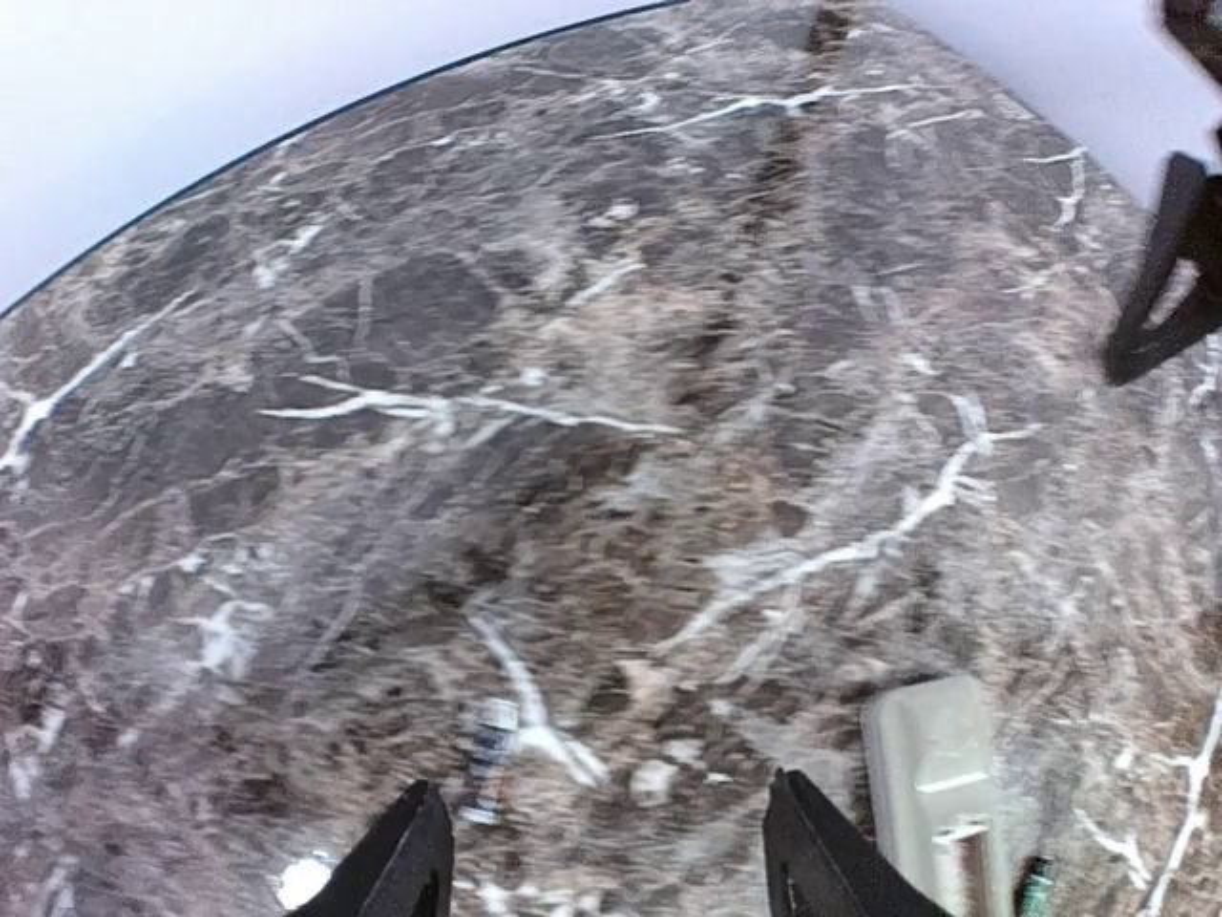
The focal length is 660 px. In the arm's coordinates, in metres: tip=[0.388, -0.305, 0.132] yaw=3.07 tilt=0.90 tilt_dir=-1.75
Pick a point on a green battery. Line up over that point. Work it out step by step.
Green battery: pixel (1037, 889)
Going straight down, the gripper lands at: (565, 789)
Offset right in the image ≈ 0.183 m
Offset up in the image ≈ -0.066 m
Image right, in the arm's axes = (cos(yaw), sin(yaw)) = (cos(3.07), sin(3.07)) = (-0.997, 0.072)
Image up, in the arm's axes = (-sin(yaw), cos(yaw)) = (-0.072, -0.997)
Move = offset right × image right + offset up × image up = 0.183 × (-0.997, 0.072) + (-0.066) × (-0.072, -0.997) = (-0.178, 0.079) m
Goal = tip + move = (0.388, -0.305) + (-0.178, 0.079) = (0.210, -0.226) m
Distance to move = √((-0.178)² + 0.079²) = 0.195 m
Lined up before moving (within 0.02 m)? 0.195 ≥ 0.02, so no
